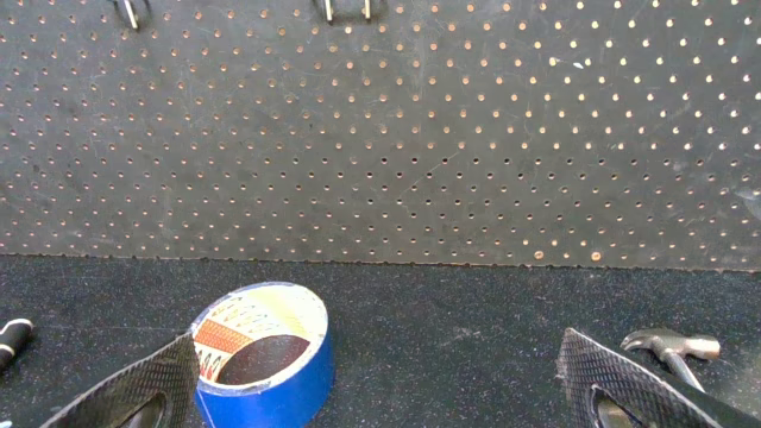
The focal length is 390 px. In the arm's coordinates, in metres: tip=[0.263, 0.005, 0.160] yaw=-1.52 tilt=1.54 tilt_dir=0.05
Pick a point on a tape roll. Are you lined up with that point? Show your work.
Tape roll: pixel (259, 332)
Where the gripper would land if lowered straight down: below the picture
Offset right in the picture ≈ -0.096 m
Offset up in the picture ≈ 0.140 m
Picture right, in the arm's axes = (cos(yaw), sin(yaw)) = (cos(-1.52), sin(-1.52)) = (0.051, -0.999)
Picture up, in the arm's axes = (-sin(yaw), cos(yaw)) = (0.999, 0.051)
Move = offset right × picture right + offset up × picture up = -0.096 × (0.051, -0.999) + 0.140 × (0.999, 0.051) = (0.135, 0.103) m
New position = tip + move = (0.263, 0.005) + (0.135, 0.103) = (0.398, 0.108) m
Distance to move = √(0.135² + 0.103²) = 0.170 m
Lined up (within 0.02 m)? 0.170 ≥ 0.02, so no
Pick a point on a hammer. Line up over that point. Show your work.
Hammer: pixel (670, 345)
Where the gripper would land if lowered straight down: below the picture
Offset right in the picture ≈ 0.194 m
Offset up in the picture ≈ 0.117 m
Picture right, in the arm's axes = (cos(yaw), sin(yaw)) = (cos(-1.52), sin(-1.52)) = (0.051, -0.999)
Picture up, in the arm's axes = (-sin(yaw), cos(yaw)) = (0.999, 0.051)
Move = offset right × picture right + offset up × picture up = 0.194 × (0.051, -0.999) + 0.117 × (0.999, 0.051) = (0.127, -0.188) m
New position = tip + move = (0.263, 0.005) + (0.127, -0.188) = (0.390, -0.183) m
Distance to move = √(0.127² + (-0.188)²) = 0.227 m
Lined up before moving (within 0.02 m)? 0.227 ≥ 0.02, so no
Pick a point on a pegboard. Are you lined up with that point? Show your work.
Pegboard: pixel (514, 132)
Where the gripper would land if lowered straight down: below the picture
Offset right in the picture ≈ 0.103 m
Offset up in the picture ≈ 0.232 m
Picture right, in the arm's axes = (cos(yaw), sin(yaw)) = (cos(-1.52), sin(-1.52)) = (0.051, -0.999)
Picture up, in the arm's axes = (-sin(yaw), cos(yaw)) = (0.999, 0.051)
Move = offset right × picture right + offset up × picture up = 0.103 × (0.051, -0.999) + 0.232 × (0.999, 0.051) = (0.237, -0.091) m
New position = tip + move = (0.263, 0.005) + (0.237, -0.091) = (0.500, -0.086) m
Distance to move = √(0.237² + (-0.091)²) = 0.254 m
Lined up (within 0.02 m)? 0.254 ≥ 0.02, so no
